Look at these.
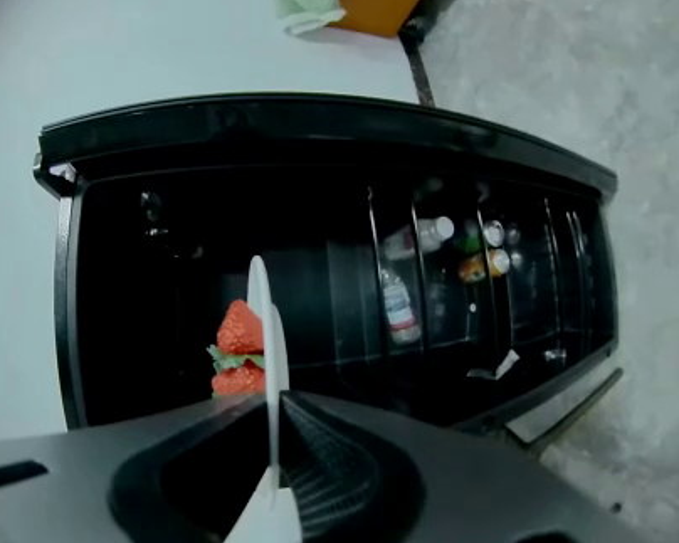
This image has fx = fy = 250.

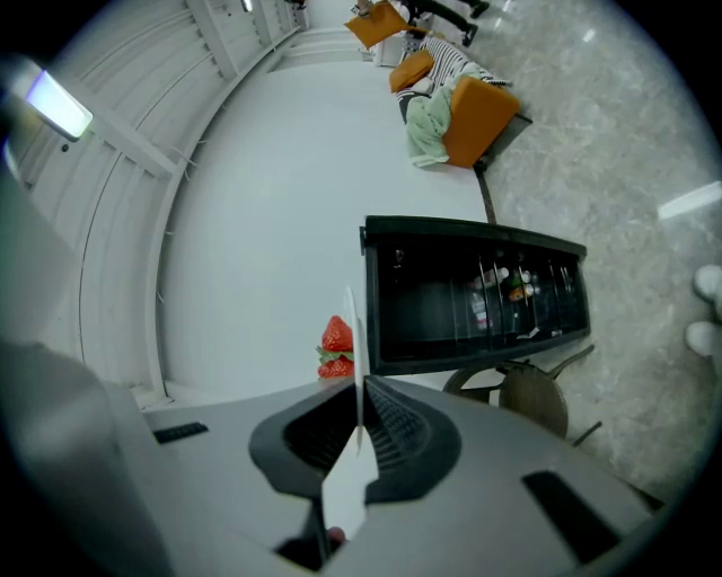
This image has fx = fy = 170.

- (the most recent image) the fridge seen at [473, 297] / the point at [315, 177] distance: 120.8cm.
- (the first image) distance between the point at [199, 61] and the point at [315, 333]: 100.3cm.
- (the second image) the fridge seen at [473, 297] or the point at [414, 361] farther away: The fridge seen at [473, 297].
